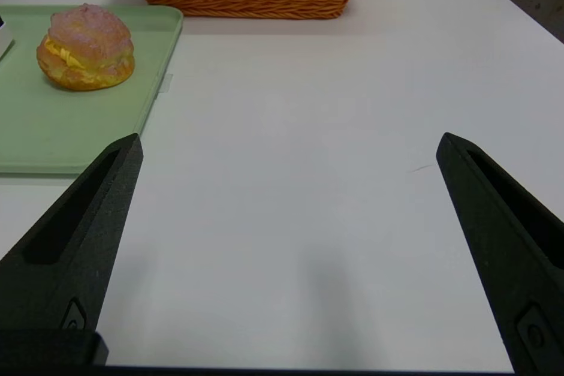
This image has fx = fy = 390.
### Which image half, left or right, should the arm drop a lid in so it is on the other side from the part of the green tray at pixel 18,126?
right

### To centre the round bun in a zoomed-in view, which direction should the image itself be dragged, right or left?
right

